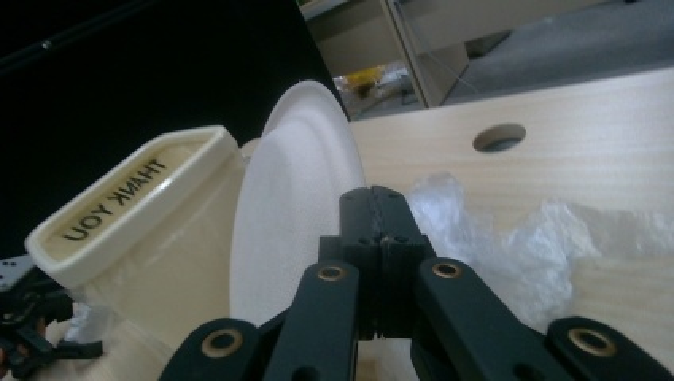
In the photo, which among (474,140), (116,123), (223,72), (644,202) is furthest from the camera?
(223,72)

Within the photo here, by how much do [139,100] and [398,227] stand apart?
1.406 meters

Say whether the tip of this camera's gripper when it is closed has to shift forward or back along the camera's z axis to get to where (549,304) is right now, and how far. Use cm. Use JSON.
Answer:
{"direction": "forward", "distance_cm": 7.2}

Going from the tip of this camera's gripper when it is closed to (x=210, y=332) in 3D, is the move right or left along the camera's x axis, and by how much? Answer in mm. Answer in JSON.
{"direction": "left", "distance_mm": 29}

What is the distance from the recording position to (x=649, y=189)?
8.92 inches

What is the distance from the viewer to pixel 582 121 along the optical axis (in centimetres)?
30.5

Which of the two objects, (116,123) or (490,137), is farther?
(116,123)

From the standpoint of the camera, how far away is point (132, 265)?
0.745ft

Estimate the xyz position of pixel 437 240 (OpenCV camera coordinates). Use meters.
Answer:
(0.055, 0.027, 0.186)

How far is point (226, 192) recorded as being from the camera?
0.274 meters

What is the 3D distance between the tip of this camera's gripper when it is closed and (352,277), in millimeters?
45

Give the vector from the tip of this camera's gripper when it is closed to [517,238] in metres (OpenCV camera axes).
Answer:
(0.102, 0.023, 0.099)

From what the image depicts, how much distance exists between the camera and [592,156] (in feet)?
0.889

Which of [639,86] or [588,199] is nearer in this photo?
[588,199]

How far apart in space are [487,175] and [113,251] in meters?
0.298

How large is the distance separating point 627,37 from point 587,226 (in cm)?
189.2

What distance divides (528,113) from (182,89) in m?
1.318

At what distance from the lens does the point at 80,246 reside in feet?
1.052

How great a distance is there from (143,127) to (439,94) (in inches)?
55.80

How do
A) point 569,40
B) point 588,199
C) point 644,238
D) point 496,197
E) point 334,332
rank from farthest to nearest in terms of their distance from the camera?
point 569,40, point 496,197, point 588,199, point 644,238, point 334,332

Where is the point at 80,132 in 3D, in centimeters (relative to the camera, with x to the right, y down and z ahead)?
(-83.9, -19.0, 112.3)

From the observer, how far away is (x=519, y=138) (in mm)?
351

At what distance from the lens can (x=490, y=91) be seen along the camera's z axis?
5.657 ft

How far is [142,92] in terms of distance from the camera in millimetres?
1249

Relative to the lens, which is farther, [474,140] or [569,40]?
[569,40]

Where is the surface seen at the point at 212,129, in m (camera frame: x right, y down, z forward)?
(-0.105, -0.052, 0.291)

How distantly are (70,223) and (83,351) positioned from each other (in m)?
0.158
